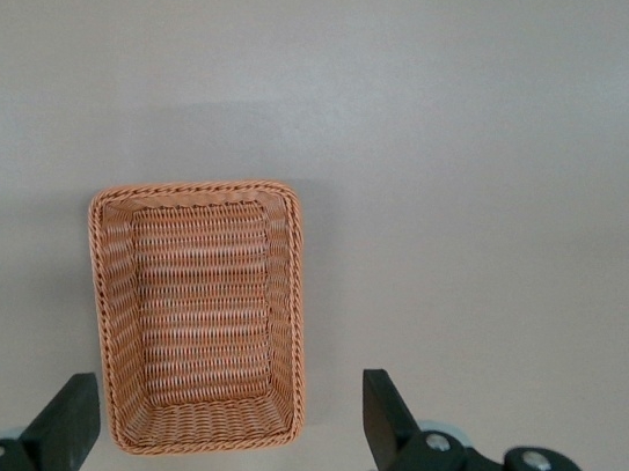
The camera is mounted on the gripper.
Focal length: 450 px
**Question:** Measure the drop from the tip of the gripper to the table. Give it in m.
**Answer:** ~0.412 m

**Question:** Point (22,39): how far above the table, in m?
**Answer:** ~0.000 m

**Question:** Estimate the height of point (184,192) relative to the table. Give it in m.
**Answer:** ~0.034 m

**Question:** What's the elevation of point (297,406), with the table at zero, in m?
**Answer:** ~0.045 m

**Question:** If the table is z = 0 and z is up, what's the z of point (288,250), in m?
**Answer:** ~0.050 m

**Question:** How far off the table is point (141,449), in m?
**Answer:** ~0.049 m

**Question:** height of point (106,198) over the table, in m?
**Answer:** ~0.044 m

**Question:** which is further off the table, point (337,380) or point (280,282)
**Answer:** point (280,282)

